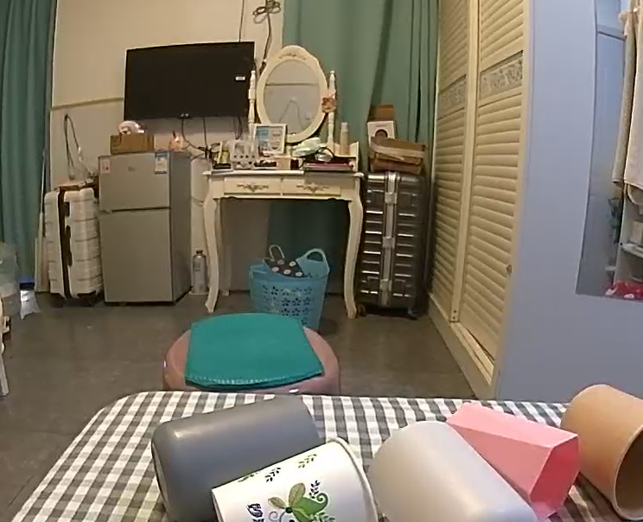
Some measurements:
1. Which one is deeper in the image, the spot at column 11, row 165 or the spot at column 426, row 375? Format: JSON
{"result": "spot at column 11, row 165"}
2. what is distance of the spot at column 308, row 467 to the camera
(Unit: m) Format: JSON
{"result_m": 0.27}
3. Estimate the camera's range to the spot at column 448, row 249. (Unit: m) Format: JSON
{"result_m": 2.37}
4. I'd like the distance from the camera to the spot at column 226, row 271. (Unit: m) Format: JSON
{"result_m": 2.83}
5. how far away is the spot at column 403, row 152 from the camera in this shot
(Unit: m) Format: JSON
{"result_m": 2.48}
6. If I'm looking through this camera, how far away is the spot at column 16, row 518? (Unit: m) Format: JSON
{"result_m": 0.29}
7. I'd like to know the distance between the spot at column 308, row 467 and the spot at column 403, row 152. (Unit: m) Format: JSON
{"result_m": 2.33}
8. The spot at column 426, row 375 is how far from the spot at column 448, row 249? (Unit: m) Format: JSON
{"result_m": 0.69}
